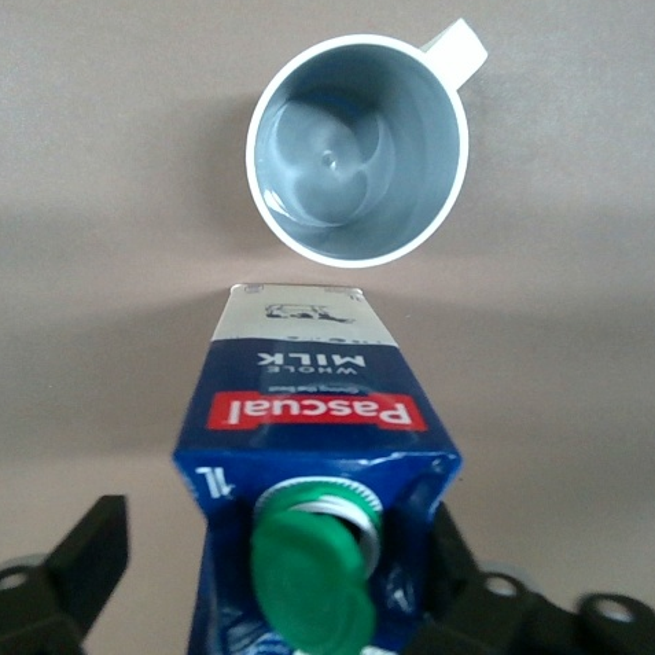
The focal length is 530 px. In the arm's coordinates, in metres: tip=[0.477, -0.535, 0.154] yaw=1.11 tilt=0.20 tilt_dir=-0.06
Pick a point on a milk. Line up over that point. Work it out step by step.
Milk: pixel (305, 451)
Going straight down, the gripper lands at: (273, 532)
Error right in the image ≈ 0.008 m
Error up in the image ≈ 0.045 m
Image right, in the arm's axes = (cos(yaw), sin(yaw)) = (cos(1.11), sin(1.11)) = (0.445, 0.896)
Image up, in the arm's axes = (-sin(yaw), cos(yaw)) = (-0.896, 0.445)
Move = error right × image right + error up × image up = 0.008 × (0.445, 0.896) + 0.045 × (-0.896, 0.445) = (-0.037, 0.027) m
Target = tip + move = (0.477, -0.535) + (-0.037, 0.027) = (0.440, -0.508) m
Distance to move = √((-0.037)² + 0.027²) = 0.046 m
Lined up to begin with (within 0.02 m)? 0.046 ≥ 0.02, so no
